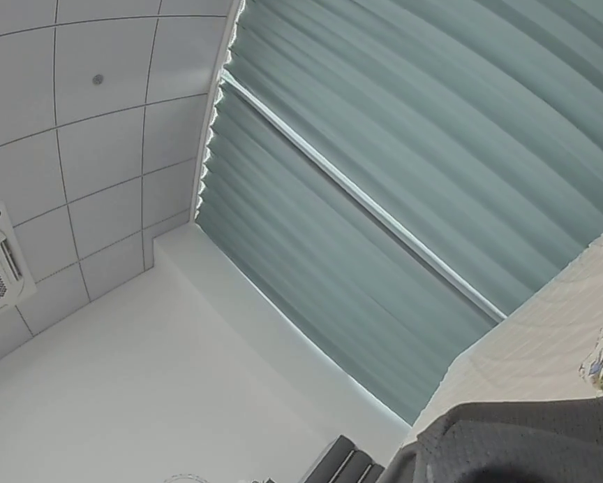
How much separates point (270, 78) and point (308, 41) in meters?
0.409

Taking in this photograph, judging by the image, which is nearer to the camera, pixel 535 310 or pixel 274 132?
pixel 535 310

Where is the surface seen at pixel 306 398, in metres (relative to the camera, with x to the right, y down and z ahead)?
(-0.014, 1.271, 2.895)

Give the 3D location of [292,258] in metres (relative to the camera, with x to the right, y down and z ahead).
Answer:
(-0.077, 0.137, 2.948)

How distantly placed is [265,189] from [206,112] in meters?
0.812

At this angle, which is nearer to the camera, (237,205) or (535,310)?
(535,310)

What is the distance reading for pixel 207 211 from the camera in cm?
357.1

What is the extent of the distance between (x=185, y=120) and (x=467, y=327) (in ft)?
8.404

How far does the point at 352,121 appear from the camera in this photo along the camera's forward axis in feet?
6.787

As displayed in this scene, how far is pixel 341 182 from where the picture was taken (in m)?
2.273

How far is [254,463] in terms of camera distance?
2735mm

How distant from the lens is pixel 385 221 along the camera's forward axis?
84.81 inches

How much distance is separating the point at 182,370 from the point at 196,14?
2.707 metres

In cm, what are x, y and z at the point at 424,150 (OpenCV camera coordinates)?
(62.9, -49.0, 181.3)

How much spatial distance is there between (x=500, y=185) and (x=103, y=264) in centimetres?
322.2

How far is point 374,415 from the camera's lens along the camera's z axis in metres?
2.878

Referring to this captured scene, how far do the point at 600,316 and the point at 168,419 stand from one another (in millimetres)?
3146

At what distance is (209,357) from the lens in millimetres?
3273

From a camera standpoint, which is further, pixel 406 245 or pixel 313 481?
pixel 313 481

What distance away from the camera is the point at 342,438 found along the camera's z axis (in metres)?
2.699

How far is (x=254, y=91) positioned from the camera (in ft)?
8.324

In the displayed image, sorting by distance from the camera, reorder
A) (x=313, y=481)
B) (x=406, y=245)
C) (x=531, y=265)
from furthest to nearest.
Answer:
(x=313, y=481) > (x=406, y=245) > (x=531, y=265)

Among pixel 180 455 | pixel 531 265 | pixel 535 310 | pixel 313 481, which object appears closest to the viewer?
pixel 535 310
